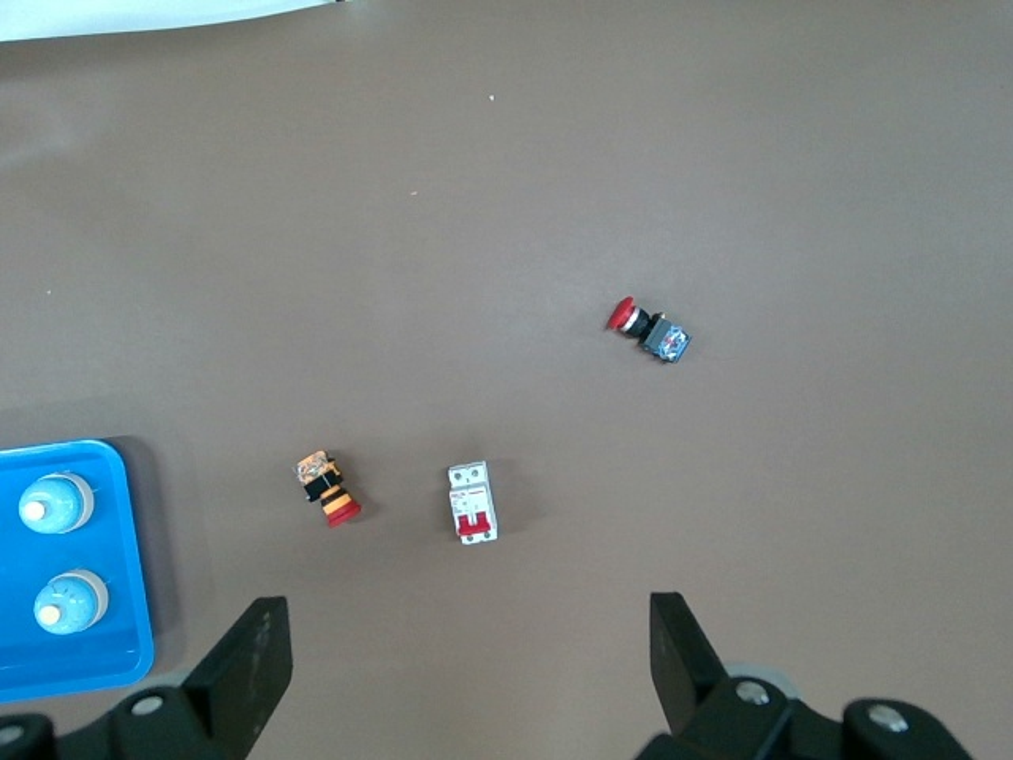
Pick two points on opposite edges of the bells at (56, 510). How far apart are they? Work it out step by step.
True span ≈ 6.3 cm
Edge pixels: (56, 472), (56, 534)
Span in pixels = 534 - 472 = 62 px
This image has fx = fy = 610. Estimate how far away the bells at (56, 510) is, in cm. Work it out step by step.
Distance = focal length * true span / span in pixels = 610 * 6.3 / 62 = 62.0 cm
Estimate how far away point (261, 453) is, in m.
0.655
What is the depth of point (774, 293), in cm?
64.4
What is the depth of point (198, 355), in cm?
65.1
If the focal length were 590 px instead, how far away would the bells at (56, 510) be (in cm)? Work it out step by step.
Distance = focal length * true span / span in pixels = 590 * 6.3 / 62 = 60.0 cm
